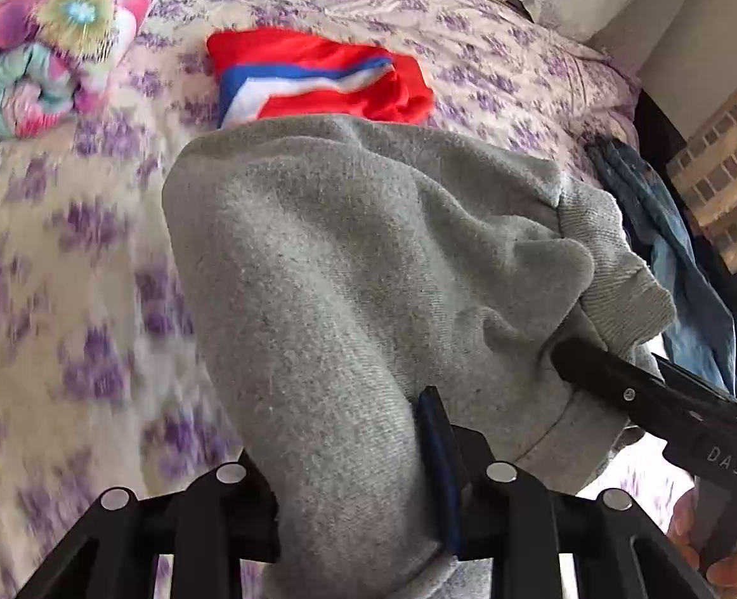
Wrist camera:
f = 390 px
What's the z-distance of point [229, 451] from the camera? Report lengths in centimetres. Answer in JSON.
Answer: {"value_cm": 20.6}
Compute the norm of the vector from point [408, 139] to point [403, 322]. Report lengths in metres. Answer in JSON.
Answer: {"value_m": 0.092}
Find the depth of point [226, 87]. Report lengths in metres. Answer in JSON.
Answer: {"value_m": 0.292}
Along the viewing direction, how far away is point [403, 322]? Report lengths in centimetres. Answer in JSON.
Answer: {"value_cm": 12.4}
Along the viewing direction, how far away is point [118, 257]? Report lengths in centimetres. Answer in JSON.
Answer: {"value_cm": 22.5}
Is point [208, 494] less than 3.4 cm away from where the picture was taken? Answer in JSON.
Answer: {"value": false}
